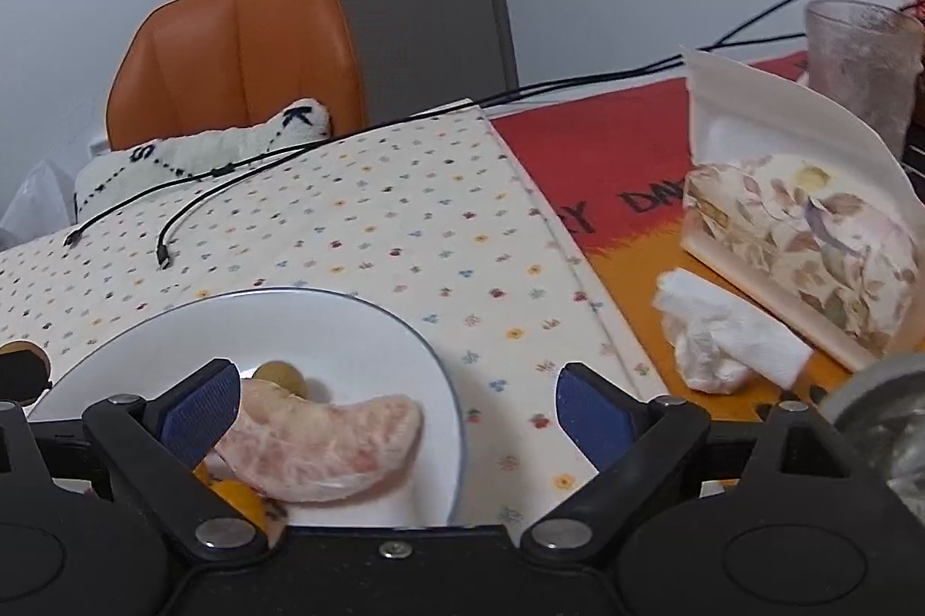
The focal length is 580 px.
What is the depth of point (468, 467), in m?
0.204
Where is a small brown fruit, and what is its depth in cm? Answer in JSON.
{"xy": [280, 376], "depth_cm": 23.0}
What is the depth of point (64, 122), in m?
1.554
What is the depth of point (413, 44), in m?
1.648
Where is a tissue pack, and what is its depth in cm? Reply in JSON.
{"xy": [801, 223], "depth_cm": 19.9}
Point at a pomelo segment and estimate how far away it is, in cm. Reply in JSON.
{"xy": [333, 445], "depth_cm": 19.5}
